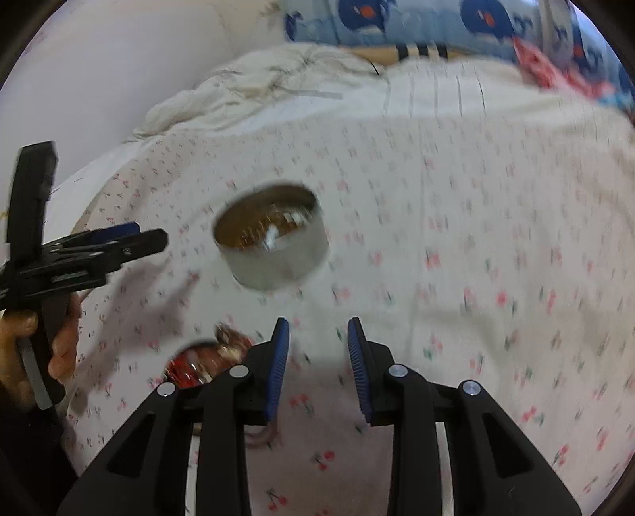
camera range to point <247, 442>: 5 inches.
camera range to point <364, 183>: 11 inches.
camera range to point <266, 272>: 7 inches.
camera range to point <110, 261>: 5 inches.
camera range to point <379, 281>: 7 inches.
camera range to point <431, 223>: 8 inches.
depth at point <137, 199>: 15 inches.
